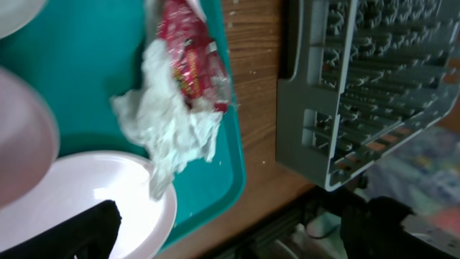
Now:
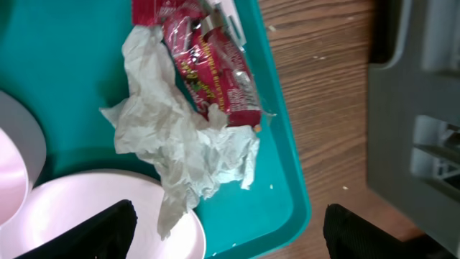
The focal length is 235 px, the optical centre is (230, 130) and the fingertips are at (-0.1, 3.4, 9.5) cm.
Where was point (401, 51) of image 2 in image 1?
[296, 72]
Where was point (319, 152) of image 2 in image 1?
[250, 136]
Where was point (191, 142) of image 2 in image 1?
[183, 124]
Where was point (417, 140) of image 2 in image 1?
[305, 124]
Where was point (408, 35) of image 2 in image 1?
[300, 64]
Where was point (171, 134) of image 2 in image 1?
[173, 116]
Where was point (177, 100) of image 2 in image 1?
[177, 93]
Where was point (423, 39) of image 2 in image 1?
[307, 67]
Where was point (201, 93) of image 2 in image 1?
[184, 90]
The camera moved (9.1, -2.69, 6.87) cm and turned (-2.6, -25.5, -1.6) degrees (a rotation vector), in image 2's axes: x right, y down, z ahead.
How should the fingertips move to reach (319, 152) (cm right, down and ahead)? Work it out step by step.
In image 1: (250, 136)
Lens distortion: small
With the camera's turn undone = (250, 136) rotated by (2.6, 25.5, 1.6) degrees = (368, 128)
Parallax in x = 368 - 319 = 49 px
Pixels from centre = 368 - 230 = 138 px
Depth = (focal length × move right - pixels from centre × move ahead) / parallax = (235 × 9.1 - 138 × 6.87) / 49 = (2138.5 - 948.06) / 49 = 1190.44 / 49 = 24.3 cm
Right of the camera ≈ 9.3 cm
Down from the camera ≈ 2.4 cm
From the fingertips = (right, down, depth) - fingertips = (9.3, 2.4, 24.3) - (-0.1, 3.4, 9.5) = (9.4, -1.0, 14.8) cm
Would the fingertips close on that exact spot? no
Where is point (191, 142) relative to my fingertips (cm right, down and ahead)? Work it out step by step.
In image 1: (183, 124)
Lens distortion: small
With the camera's turn undone = (183, 124) rotated by (2.6, 25.5, 1.6) degrees = (290, 113)
Parallax in x = 290 - 191 = 99 px
Pixels from centre = 290 - 230 = 60 px
Depth = (focal length × move right - pixels from centre × move ahead) / parallax = (235 × 9.1 - 60 × 6.87) / 99 = (2138.5 - 412.2) / 99 = 1726.3 / 99 = 17.4 cm
Right of the camera = (x - centre x) × depth / focal length = (191 - 230) × 17.4 / 235 = -2.9 cm
Down from the camera = (y - centre y) × depth / focal length = (142 - 130) × 17.4 / 235 = 0.9 cm
From the fingertips = (right, down, depth) - fingertips = (-2.9, 0.9, 17.4) - (-0.1, 3.4, 9.5) = (-2.8, -2.5, 7.9) cm
Would the fingertips close on that exact spot? no
